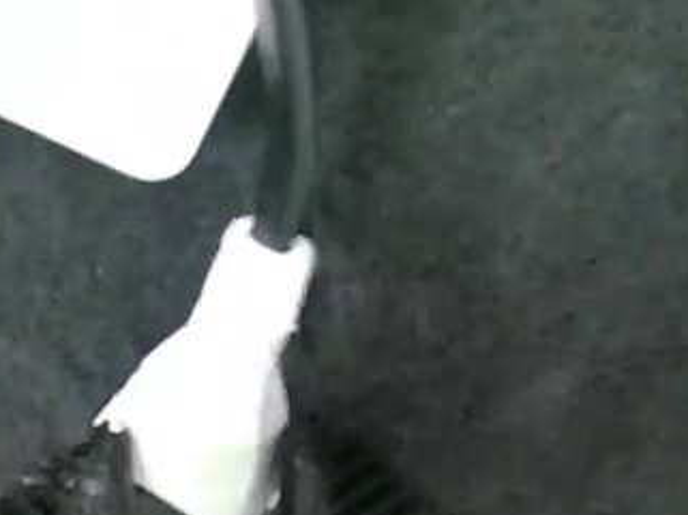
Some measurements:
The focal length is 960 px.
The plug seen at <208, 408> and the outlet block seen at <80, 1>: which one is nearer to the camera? the outlet block
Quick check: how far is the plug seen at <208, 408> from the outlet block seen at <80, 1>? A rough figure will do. approximately 5 centimetres
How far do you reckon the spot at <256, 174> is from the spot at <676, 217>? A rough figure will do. approximately 5 centimetres
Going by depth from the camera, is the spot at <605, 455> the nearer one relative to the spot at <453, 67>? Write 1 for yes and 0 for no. 0
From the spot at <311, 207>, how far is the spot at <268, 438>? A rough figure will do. approximately 3 centimetres
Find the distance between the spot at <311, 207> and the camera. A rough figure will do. approximately 11 centimetres
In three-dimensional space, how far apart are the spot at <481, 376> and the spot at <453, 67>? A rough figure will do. approximately 4 centimetres
